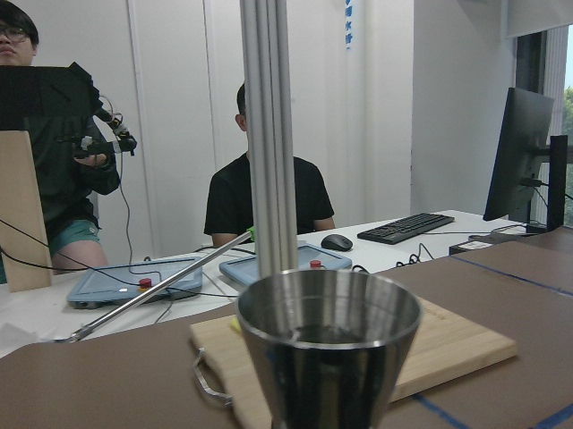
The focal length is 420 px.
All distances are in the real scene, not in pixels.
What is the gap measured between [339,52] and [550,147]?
206.3cm

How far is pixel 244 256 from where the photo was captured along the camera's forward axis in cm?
114.4

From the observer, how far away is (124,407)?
42.6cm

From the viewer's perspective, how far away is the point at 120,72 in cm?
226.9

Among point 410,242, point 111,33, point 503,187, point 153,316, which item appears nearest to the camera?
point 153,316

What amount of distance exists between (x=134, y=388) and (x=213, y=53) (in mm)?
2319

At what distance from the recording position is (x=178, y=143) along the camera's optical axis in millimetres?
2454

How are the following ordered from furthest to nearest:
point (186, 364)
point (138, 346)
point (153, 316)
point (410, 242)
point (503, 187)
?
point (410, 242), point (503, 187), point (153, 316), point (138, 346), point (186, 364)

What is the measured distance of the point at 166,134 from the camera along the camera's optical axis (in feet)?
7.932

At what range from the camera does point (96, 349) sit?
1.791ft

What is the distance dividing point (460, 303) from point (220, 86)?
86.74 inches

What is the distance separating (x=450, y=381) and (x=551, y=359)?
0.123 metres

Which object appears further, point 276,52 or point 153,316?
point 153,316

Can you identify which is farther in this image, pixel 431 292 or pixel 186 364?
pixel 431 292

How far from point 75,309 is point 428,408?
827mm

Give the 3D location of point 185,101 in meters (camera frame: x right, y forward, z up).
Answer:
(-0.590, 2.429, 0.675)

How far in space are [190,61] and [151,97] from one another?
0.310 m

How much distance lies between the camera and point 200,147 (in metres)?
2.514

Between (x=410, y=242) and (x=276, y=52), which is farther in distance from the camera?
(x=410, y=242)

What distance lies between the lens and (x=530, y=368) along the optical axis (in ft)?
1.449

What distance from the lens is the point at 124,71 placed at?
2.276 meters

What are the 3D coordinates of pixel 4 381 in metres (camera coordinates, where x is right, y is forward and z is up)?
(-0.332, 0.487, -0.194)

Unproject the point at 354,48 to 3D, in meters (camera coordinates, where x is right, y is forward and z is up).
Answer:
(0.452, 2.807, 1.137)
